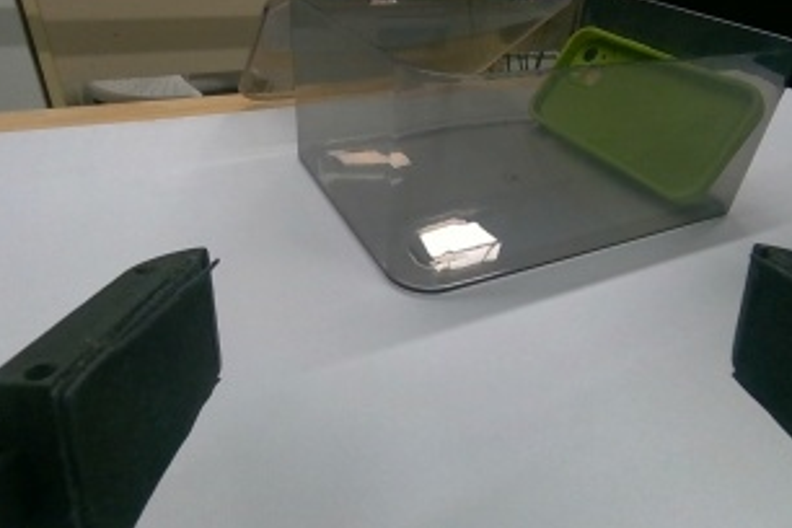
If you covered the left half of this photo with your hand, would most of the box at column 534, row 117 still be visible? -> Yes.
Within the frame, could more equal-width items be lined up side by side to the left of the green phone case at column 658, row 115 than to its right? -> Yes.
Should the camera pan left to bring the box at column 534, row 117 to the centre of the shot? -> No.
